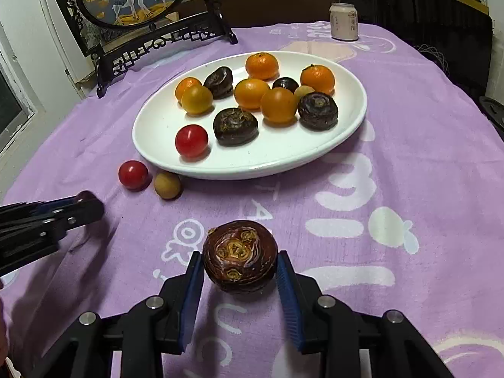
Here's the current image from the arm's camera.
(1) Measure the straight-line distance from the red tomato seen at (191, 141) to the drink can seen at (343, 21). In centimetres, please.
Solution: 45.5 cm.
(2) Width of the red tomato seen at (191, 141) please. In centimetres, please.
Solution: 3.0 cm.
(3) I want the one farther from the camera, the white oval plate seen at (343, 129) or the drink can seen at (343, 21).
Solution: The drink can.
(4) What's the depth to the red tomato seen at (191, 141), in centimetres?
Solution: 19.7 cm.
